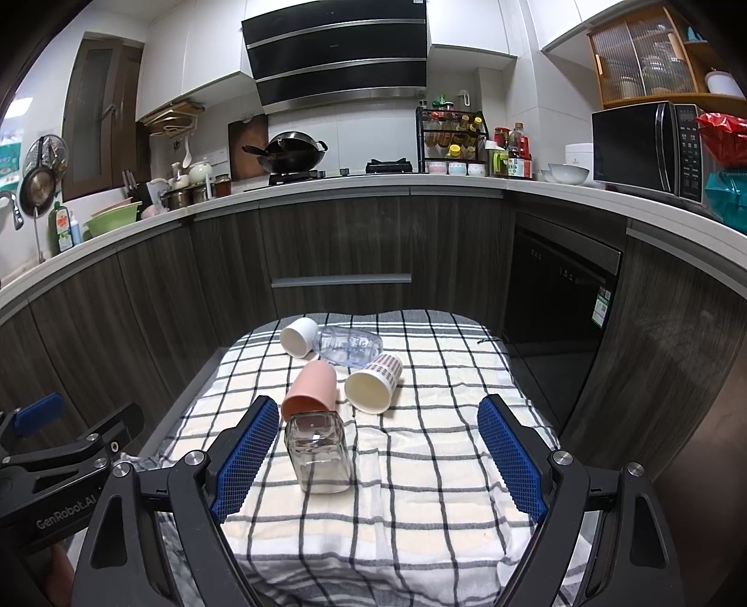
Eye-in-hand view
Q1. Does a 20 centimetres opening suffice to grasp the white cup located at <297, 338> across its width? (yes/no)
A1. Yes

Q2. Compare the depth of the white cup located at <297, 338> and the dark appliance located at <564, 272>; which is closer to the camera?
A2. It looks like the white cup is nearer.

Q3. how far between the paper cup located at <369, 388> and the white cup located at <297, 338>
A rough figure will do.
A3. That's roughly 21 centimetres.

